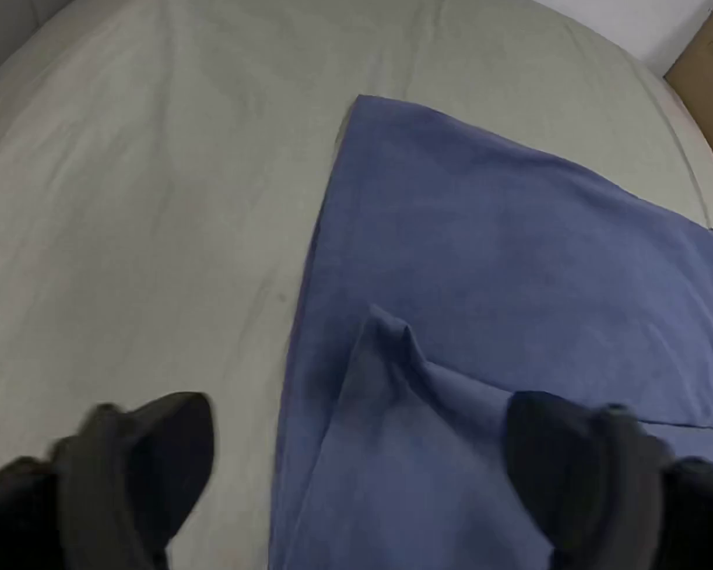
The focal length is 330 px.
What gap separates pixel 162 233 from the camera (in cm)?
17.1

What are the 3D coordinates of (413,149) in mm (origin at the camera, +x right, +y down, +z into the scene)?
(41, -97, 221)

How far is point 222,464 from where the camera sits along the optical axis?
13.6 cm

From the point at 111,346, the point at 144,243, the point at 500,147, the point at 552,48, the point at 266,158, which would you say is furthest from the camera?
the point at 552,48

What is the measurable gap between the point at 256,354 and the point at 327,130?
0.158 m

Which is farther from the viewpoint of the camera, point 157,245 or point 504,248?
point 504,248

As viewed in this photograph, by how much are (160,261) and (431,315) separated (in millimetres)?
154

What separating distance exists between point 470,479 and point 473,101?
0.294m

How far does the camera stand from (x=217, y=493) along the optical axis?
13.1 cm

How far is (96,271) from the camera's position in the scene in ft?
0.512

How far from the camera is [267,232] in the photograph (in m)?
0.181

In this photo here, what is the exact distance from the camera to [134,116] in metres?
0.198

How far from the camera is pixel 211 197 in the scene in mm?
183

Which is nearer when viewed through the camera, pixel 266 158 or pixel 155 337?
pixel 155 337

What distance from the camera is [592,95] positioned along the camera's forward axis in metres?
0.330

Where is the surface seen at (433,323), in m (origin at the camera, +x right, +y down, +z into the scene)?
(0.042, 0.022, 0.177)

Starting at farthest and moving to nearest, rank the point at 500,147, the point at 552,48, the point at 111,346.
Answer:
the point at 552,48 > the point at 500,147 > the point at 111,346

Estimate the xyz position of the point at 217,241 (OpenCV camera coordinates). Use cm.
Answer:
(-7.8, -2.3, 17.5)

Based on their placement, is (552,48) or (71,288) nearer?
(71,288)

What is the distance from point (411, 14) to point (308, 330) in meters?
0.400

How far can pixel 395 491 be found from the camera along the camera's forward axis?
0.143 metres

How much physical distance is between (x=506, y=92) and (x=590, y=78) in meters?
0.251

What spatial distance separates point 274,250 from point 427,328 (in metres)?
0.093
